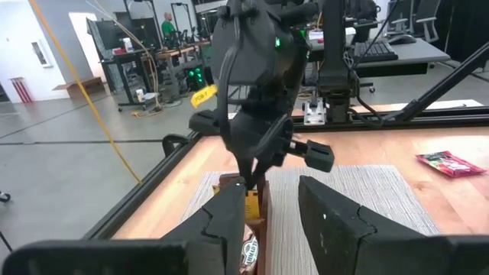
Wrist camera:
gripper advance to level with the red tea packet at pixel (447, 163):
28 cm
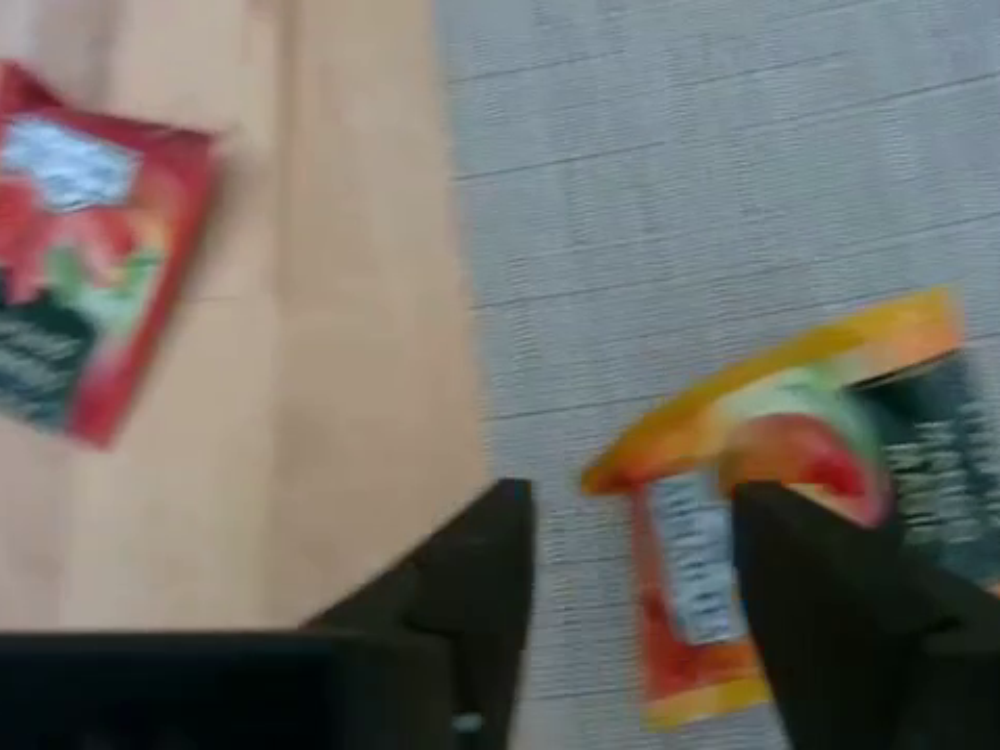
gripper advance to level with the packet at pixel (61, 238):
6 cm
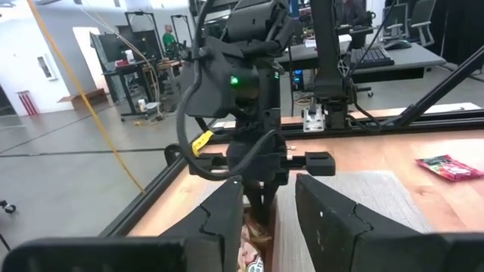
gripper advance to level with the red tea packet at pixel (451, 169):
27 cm
